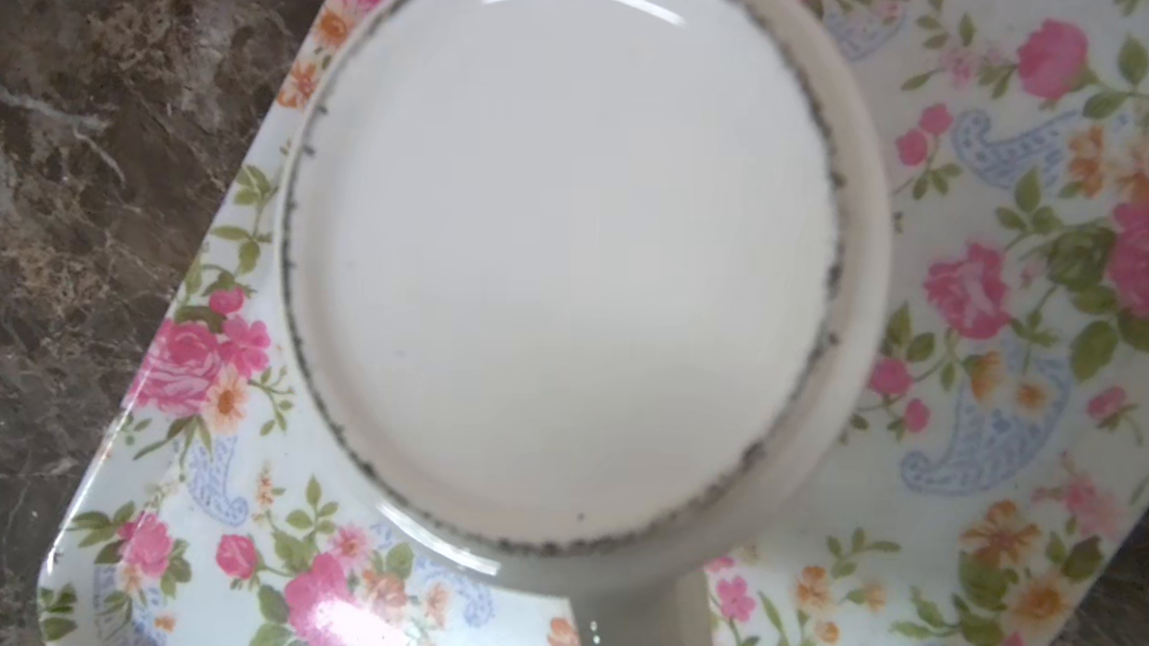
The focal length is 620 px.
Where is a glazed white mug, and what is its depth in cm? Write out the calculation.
Position in the image: (584, 221)
Edges: (286, 164), (844, 419)
Apparent size = sqrt((844 - 286)^2 + (419 - 164)^2) = 614 px
True size ≈ 7.5 cm
Distance from the camera = focal length * true size / apparent size = 620 * 7.5 / 614 = 7.6 cm
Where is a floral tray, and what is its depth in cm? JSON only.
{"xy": [1147, 41], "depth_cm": 13.3}
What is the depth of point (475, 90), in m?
0.08
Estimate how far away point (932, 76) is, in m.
0.14
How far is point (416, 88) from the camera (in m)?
0.08
